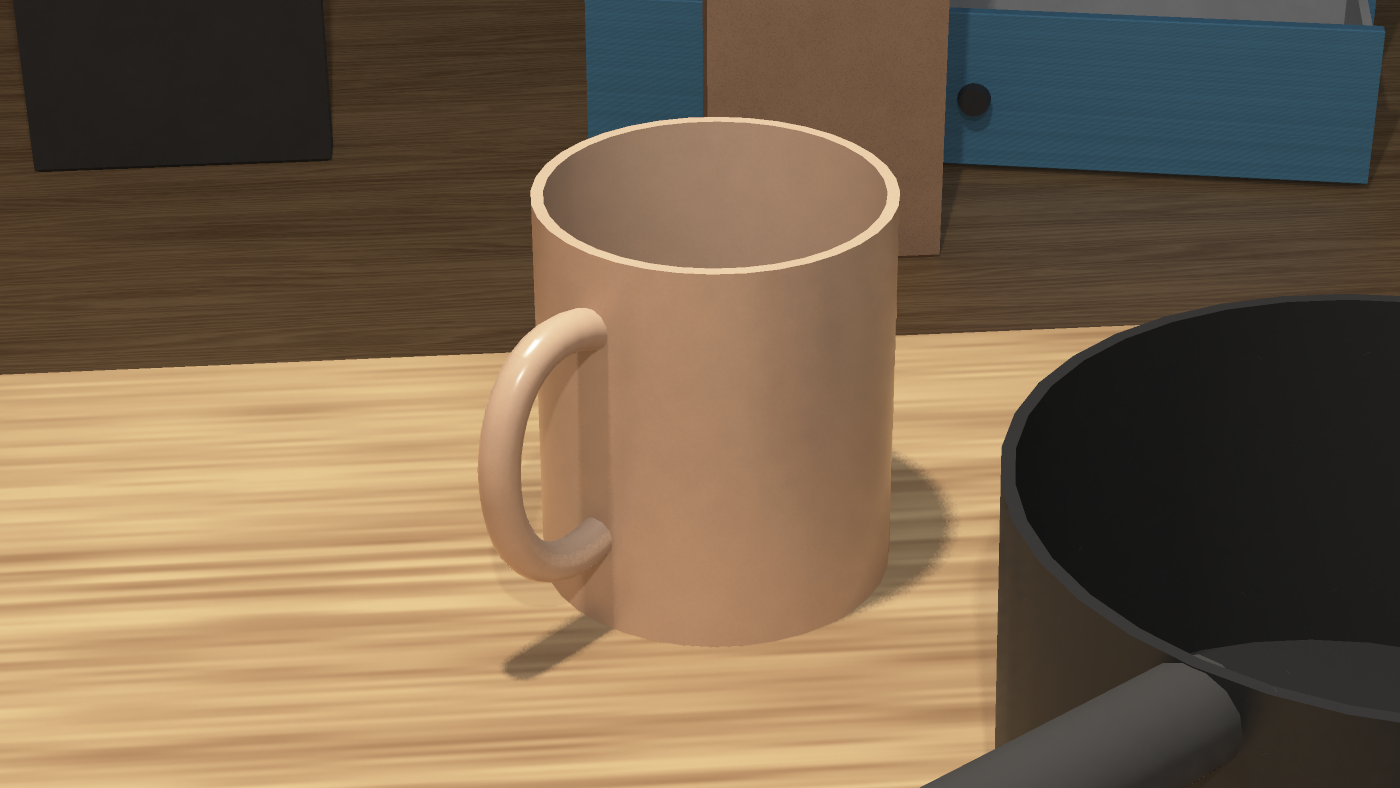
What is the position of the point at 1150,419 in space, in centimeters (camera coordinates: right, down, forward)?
(10.2, 0.6, 65.8)

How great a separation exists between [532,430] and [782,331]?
14.9 cm

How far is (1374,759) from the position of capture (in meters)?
0.52

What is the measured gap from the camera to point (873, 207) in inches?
28.06

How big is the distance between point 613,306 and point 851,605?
10.5 cm

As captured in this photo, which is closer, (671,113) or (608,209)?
(608,209)

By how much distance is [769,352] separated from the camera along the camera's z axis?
0.67m

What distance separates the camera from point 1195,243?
2315 millimetres

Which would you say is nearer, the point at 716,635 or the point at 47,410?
the point at 716,635

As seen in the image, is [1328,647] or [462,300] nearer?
[1328,647]

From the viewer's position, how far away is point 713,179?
739 mm

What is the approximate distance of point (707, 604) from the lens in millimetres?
700

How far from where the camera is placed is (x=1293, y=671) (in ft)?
2.26

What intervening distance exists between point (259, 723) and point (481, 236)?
5.472ft

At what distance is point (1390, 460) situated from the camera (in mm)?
676

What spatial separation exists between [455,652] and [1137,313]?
1.56 metres

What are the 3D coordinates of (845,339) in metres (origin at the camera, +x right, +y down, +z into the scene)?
(0.034, -0.013, 0.678)
